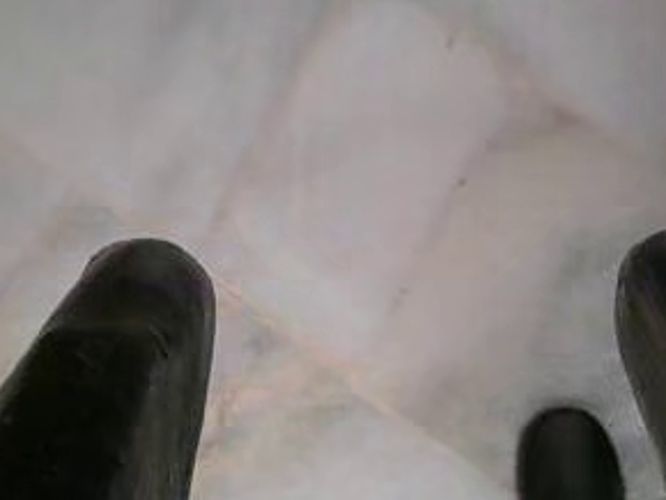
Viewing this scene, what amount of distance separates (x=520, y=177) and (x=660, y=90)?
4.57 inches

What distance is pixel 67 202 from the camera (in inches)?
27.46

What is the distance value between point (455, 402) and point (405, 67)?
9.50 inches

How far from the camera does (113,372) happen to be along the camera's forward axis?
2.78 inches

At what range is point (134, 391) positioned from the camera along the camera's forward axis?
69mm

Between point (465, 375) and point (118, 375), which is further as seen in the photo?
point (465, 375)

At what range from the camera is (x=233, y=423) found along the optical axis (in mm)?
664

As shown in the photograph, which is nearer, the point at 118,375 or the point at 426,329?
the point at 118,375

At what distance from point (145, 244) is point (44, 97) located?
653mm

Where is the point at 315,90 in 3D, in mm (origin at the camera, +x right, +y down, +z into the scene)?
(-13, -116, 679)

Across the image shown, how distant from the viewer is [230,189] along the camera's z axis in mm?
681

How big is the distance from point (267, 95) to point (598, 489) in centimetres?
35.6

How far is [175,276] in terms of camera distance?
0.298ft

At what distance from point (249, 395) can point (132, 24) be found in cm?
29.1

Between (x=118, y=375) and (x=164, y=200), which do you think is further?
(x=164, y=200)

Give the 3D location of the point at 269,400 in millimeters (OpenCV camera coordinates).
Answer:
(-45, 106, 662)

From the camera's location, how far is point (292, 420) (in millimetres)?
659

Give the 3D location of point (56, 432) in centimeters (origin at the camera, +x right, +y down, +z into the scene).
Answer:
(-1.9, 1.3, 6.5)

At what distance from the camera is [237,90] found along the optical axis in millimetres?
687

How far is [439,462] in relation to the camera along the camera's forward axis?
2.113ft

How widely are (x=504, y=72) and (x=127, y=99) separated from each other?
0.278 m
